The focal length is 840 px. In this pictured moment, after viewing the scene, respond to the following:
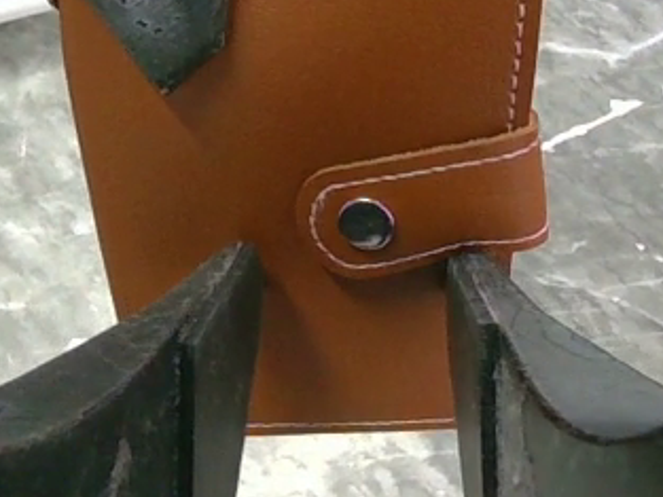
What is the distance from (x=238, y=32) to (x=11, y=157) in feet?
0.887

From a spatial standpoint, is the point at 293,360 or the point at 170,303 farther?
the point at 293,360

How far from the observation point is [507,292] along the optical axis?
0.384 ft

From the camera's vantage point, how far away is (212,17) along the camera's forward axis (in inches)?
4.92

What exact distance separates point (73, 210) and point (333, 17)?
26.0 cm

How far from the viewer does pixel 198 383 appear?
0.107 meters

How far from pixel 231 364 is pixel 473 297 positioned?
40 mm

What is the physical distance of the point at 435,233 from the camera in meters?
0.134

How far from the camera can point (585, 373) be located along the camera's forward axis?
0.285ft

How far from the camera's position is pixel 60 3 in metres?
0.132

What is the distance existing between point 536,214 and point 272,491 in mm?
208

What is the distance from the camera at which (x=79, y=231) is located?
0.354 m

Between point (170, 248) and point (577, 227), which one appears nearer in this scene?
point (170, 248)

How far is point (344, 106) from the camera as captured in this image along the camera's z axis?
13.0 centimetres

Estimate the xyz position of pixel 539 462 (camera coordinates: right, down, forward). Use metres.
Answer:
(0.017, 0.017, 0.068)

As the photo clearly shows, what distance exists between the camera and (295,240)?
142mm

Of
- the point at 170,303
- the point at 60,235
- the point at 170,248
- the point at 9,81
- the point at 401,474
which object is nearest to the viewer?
the point at 170,303

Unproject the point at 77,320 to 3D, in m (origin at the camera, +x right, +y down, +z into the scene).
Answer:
(-0.098, 0.027, 0.334)

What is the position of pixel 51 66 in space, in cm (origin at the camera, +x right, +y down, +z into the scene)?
(-13.3, -8.7, 39.7)

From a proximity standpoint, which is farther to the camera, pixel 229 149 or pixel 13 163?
pixel 13 163

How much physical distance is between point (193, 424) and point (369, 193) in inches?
1.81

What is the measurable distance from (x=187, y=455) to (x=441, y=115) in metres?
0.061

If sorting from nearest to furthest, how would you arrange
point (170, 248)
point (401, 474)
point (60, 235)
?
point (170, 248) < point (401, 474) < point (60, 235)
